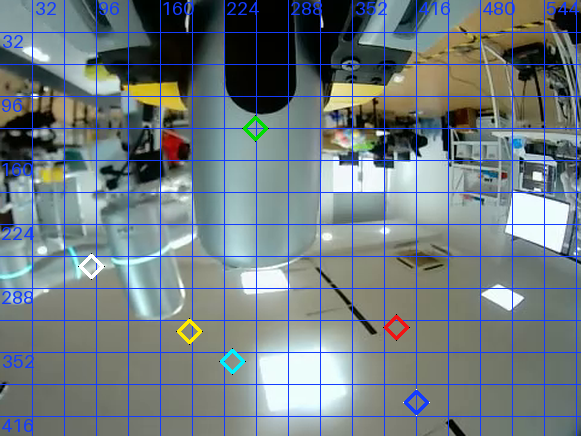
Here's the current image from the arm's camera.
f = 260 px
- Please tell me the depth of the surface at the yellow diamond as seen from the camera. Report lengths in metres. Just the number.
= 2.33
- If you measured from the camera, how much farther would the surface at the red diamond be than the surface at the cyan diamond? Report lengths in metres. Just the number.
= 0.40
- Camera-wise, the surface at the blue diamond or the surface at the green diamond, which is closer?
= surface at the green diamond
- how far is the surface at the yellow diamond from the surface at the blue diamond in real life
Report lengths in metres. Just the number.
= 2.26
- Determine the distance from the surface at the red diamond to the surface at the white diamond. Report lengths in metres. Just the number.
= 2.68
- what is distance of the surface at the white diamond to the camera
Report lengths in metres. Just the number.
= 0.57
